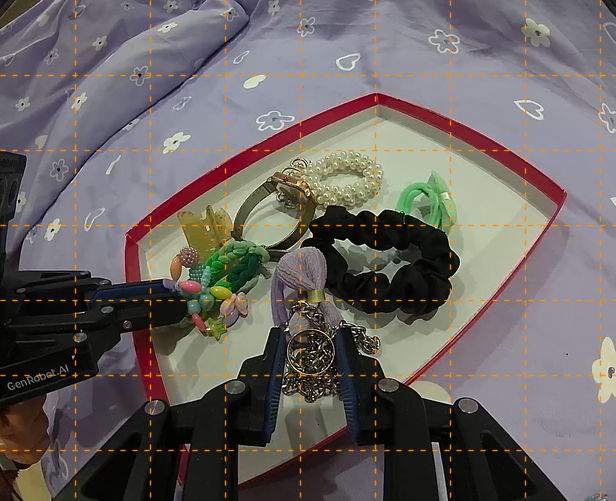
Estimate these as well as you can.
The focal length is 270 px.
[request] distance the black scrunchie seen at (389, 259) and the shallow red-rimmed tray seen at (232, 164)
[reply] They're about 15.4 cm apart.
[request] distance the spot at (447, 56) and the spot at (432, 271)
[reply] Around 30.2 cm.
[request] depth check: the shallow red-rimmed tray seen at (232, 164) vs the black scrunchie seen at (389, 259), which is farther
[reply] Probably the shallow red-rimmed tray.
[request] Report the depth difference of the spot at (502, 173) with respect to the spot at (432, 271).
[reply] It's 4.7 cm deeper.
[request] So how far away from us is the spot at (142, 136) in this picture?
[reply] Its depth is about 35.4 cm.
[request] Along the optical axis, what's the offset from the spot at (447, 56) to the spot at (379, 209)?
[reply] Just about -5.7 cm.
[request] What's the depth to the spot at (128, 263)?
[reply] Somewhere near 17.8 cm.
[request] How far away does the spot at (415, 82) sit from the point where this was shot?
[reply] 24.3 cm from the camera.
